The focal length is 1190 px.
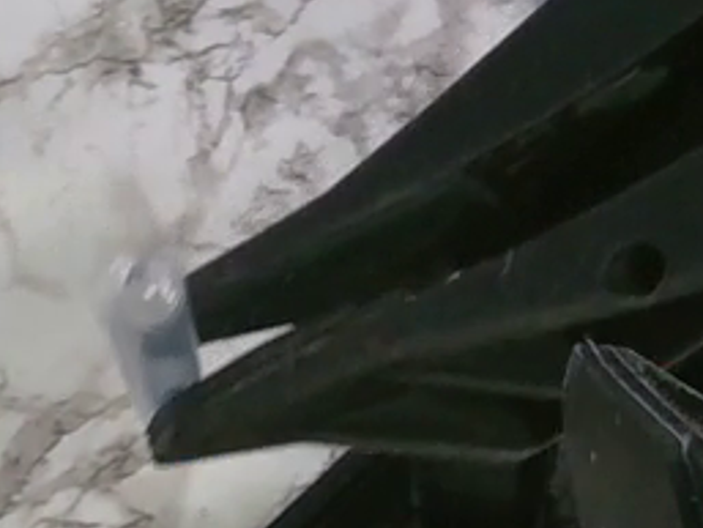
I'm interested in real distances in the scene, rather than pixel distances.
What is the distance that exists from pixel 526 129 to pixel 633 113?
0.018 meters

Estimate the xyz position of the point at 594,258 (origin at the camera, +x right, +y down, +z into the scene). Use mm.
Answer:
(36, -1, 178)

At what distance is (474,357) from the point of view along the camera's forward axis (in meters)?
0.187

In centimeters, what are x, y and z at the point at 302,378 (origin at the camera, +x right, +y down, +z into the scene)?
(-0.8, 1.8, 18.6)

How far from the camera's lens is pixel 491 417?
0.695 feet

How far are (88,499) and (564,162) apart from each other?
264 mm

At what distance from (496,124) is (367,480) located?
355 mm

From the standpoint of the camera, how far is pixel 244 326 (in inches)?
7.70

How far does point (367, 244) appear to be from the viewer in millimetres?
191

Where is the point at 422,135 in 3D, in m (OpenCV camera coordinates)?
(0.011, -0.021, 0.190)

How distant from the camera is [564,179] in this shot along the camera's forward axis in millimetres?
193

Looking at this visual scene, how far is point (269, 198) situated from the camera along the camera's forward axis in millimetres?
500

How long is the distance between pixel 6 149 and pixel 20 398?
0.082 meters

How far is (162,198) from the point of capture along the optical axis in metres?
0.447

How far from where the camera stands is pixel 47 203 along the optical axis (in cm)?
40.1

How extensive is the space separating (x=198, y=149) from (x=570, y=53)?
29.8 cm

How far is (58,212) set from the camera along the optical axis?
1.326 ft
